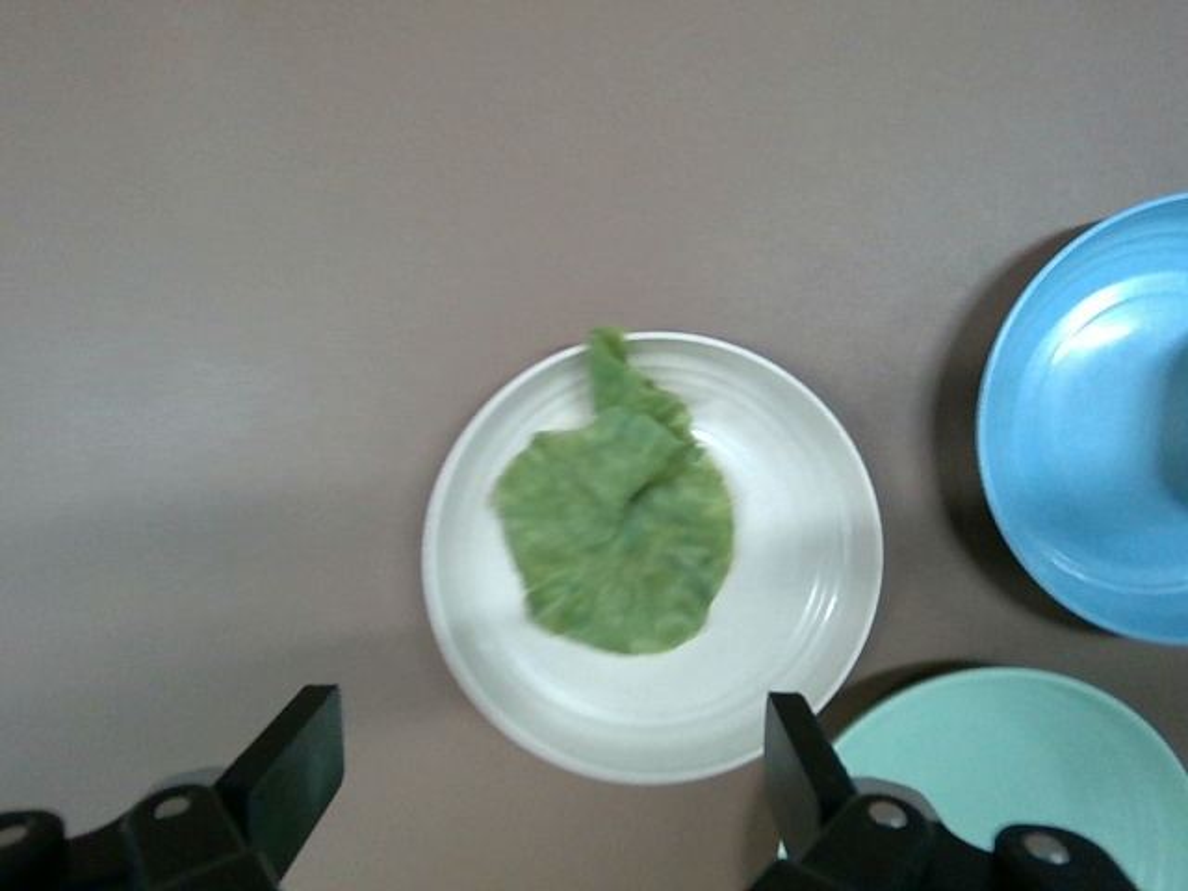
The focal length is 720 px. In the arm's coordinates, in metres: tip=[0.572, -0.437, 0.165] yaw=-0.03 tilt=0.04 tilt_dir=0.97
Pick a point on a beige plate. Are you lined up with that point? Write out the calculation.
Beige plate: pixel (817, 613)
Where the gripper would land: (569, 574)
Gap right in the image ≈ 0.111 m
Gap up in the image ≈ -0.021 m
Image right, in the arm's axes = (cos(yaw), sin(yaw)) = (cos(-0.03), sin(-0.03)) = (1.000, -0.030)
Image up, in the arm's axes = (-sin(yaw), cos(yaw)) = (0.030, 1.000)
Move = gap right × image right + gap up × image up = 0.111 × (1.000, -0.030) + (-0.021) × (0.030, 1.000) = (0.110, -0.024) m
New position = tip + move = (0.572, -0.437) + (0.110, -0.024) = (0.682, -0.461) m
Length of the move = √(0.110² + (-0.024)²) = 0.113 m
Lined up (within 0.02 m)? 0.113 ≥ 0.02, so no
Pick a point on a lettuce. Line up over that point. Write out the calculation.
Lettuce: pixel (620, 542)
Where the gripper would land: (569, 574)
Gap right in the image ≈ 0.023 m
Gap up in the image ≈ 0.014 m
Image right, in the arm's axes = (cos(yaw), sin(yaw)) = (cos(-0.03), sin(-0.03)) = (1.000, -0.030)
Image up, in the arm's axes = (-sin(yaw), cos(yaw)) = (0.030, 1.000)
Move = gap right × image right + gap up × image up = 0.023 × (1.000, -0.030) + 0.014 × (0.030, 1.000) = (0.023, 0.013) m
New position = tip + move = (0.572, -0.437) + (0.023, 0.013) = (0.595, -0.424) m
Length of the move = √(0.023² + 0.013²) = 0.026 m
Lined up already (within 0.02 m)? 0.026 ≥ 0.02, so no
